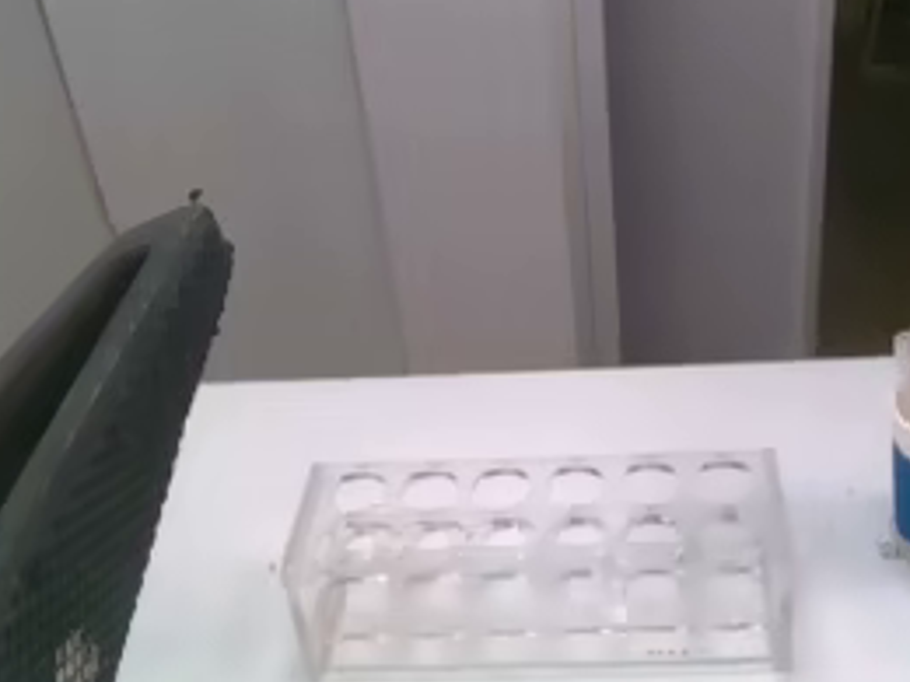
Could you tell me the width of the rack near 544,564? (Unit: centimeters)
10.3 cm
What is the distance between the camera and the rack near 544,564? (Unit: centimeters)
53.7 cm
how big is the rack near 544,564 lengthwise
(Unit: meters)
0.232 m
